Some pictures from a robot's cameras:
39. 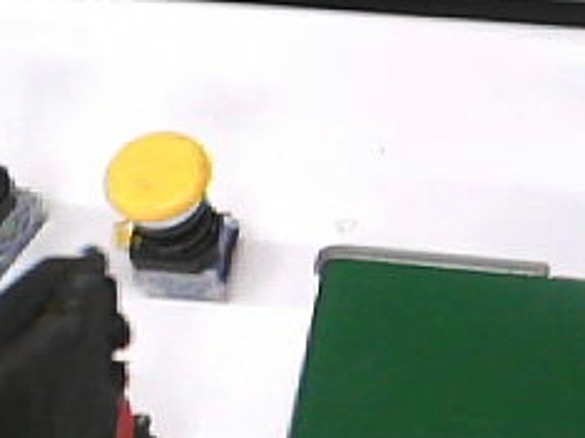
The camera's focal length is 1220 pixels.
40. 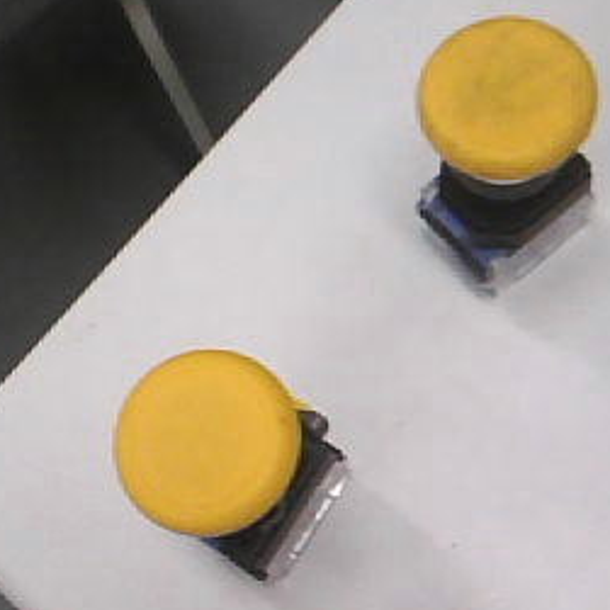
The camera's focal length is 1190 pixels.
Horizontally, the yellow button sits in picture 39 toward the left.
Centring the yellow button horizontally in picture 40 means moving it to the left.
